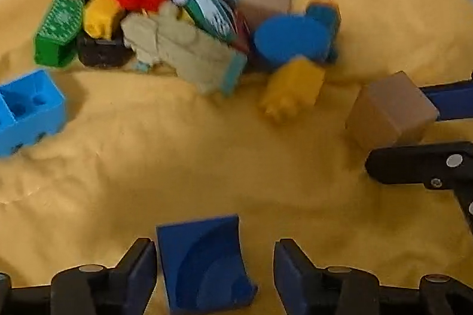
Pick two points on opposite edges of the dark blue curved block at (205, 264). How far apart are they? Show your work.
Physical span: about 3.3 cm
Endpoints: (198, 219), (214, 312)
Span in the image = sqrt((214 - 198)^2 + (312 - 219)^2) = 94 px
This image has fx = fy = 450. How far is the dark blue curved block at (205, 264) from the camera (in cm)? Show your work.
Depth = focal length * physical span / span in the image = 450 * 3.3 / 94 = 15.8 cm
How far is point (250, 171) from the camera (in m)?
0.199
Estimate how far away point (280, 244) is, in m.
0.136
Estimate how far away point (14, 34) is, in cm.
22.9
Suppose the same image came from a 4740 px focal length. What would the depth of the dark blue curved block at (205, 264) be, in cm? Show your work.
Depth = focal length * physical span / span in the image = 4740 * 3.3 / 94 = 166.4 cm
